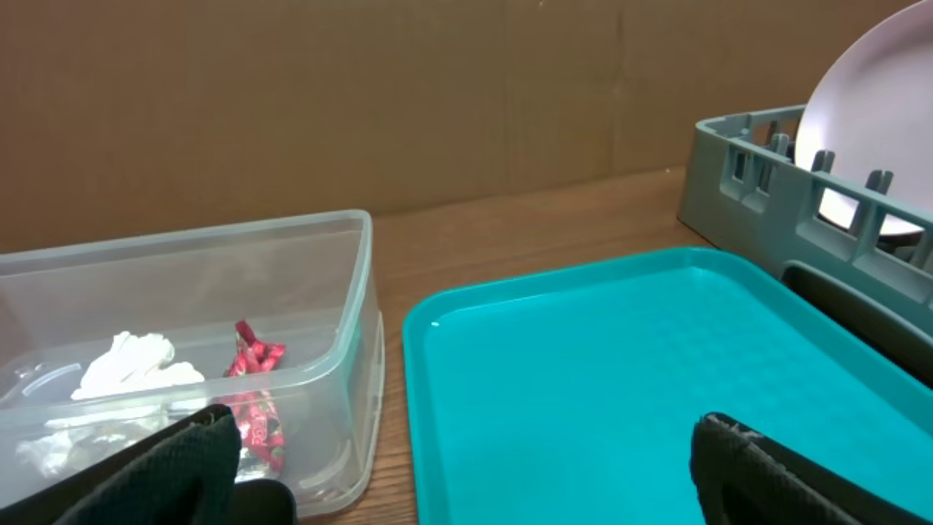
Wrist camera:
The gripper must shift which way to line up with the teal tray @ (572,363), left or right?

Right.

the depth at the teal tray @ (572,363)?

Approximately 13.6 inches.

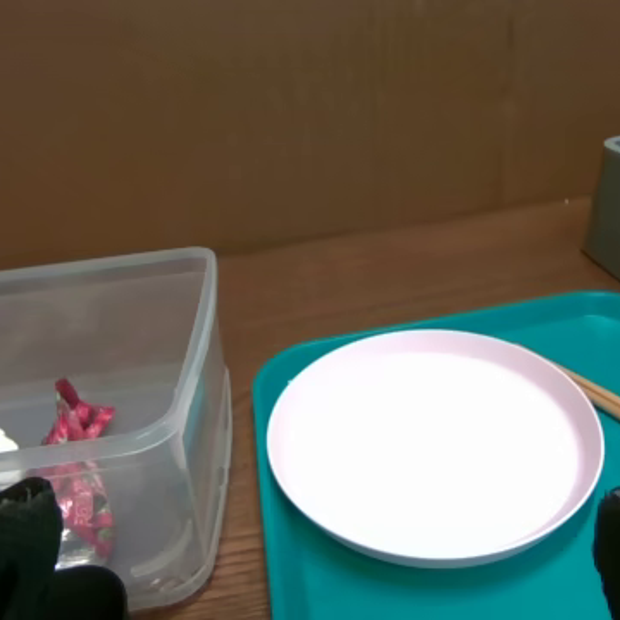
The gripper must shift which way to line up with the teal tray @ (601,333), left or right?

Right.

the depth at the teal tray @ (601,333)?

Approximately 16.4 inches.

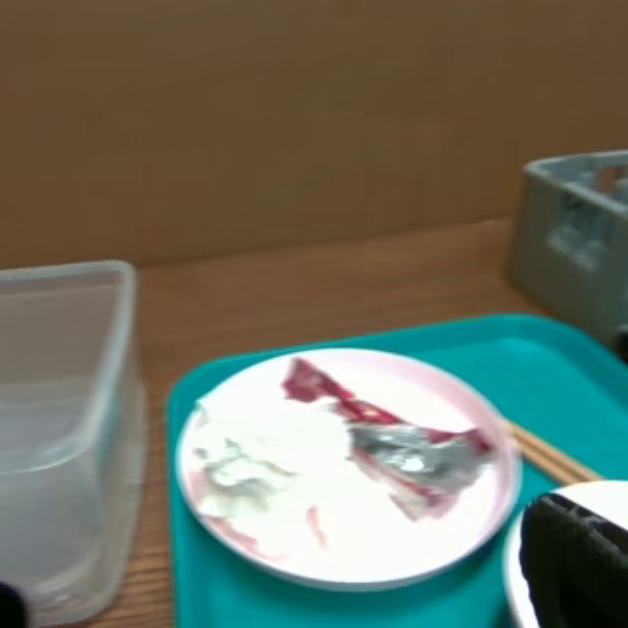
The gripper must shift which way to line up with the teal tray @ (553,381), left or right?

Right.

the depth at the teal tray @ (553,381)?

Approximately 15.4 inches.

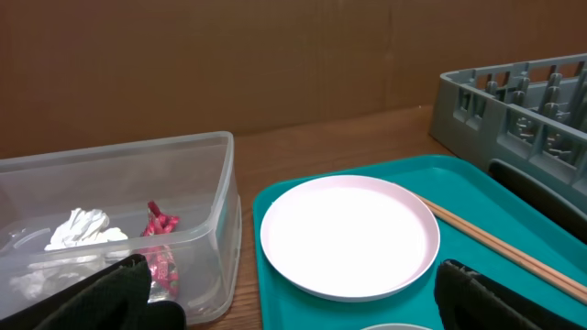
The gripper must shift which way to line up with the teal tray @ (438,177), left or right?

Right.

the depth at the teal tray @ (438,177)?

Approximately 16.4 inches.

